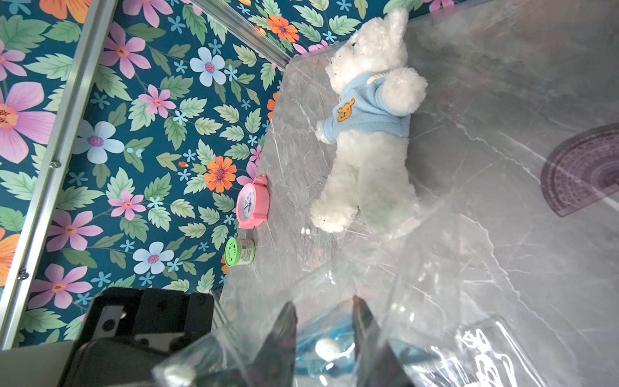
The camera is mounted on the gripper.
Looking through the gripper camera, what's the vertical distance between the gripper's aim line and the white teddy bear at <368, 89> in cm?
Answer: I'd say 7cm up.
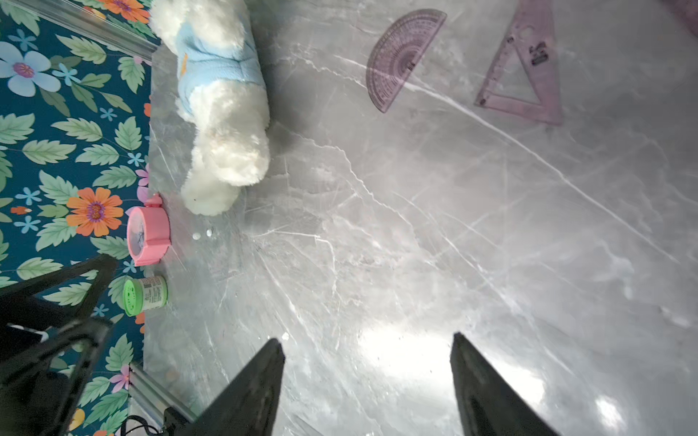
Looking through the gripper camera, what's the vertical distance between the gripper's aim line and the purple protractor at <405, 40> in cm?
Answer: I'd say 12cm up.
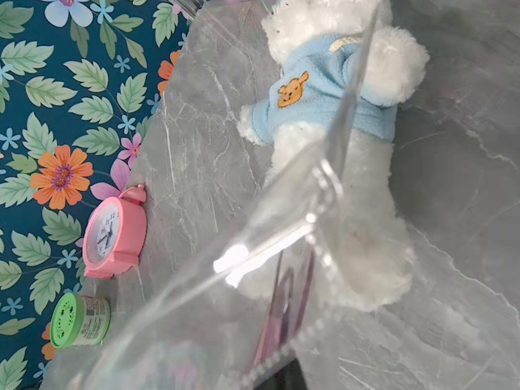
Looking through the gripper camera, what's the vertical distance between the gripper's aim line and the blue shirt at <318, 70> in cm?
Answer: I'd say 3cm up.
